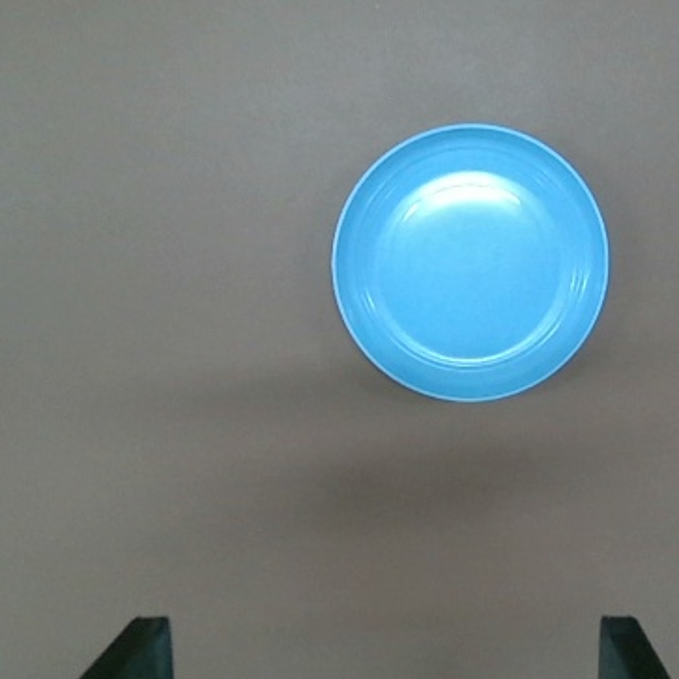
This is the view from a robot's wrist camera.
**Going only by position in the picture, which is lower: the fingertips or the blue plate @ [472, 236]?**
the fingertips

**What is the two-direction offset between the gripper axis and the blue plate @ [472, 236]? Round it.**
4 cm to the right / 12 cm up

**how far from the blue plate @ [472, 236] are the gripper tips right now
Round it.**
40 cm

